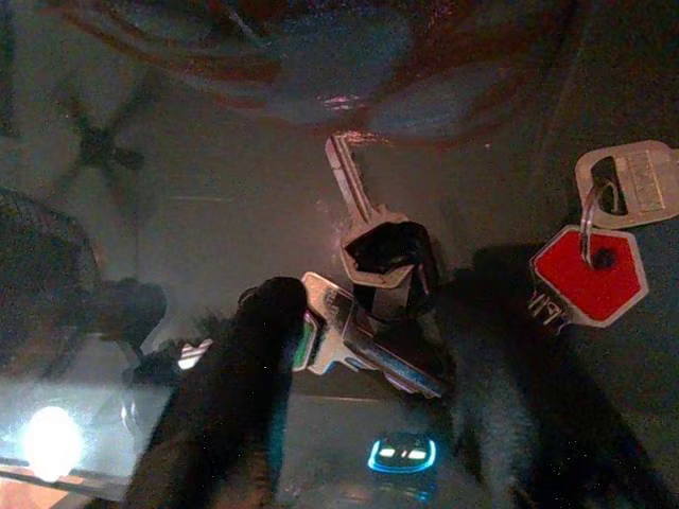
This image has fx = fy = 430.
Along the camera's viewing axis, the red tag at (586, 278) is 0.105 meters out.
Between point (167, 347) and point (448, 183), the one more in the foreground is point (448, 183).
A string stretched from point (104, 371) to the red tag at (586, 278) would measure 0.154 meters.
The straight-line distance between point (89, 213) and point (167, 347) is 0.056 meters.
Point (469, 237) sits 0.116 meters from the camera.
The range from the camera to point (104, 371) is 0.149 meters.
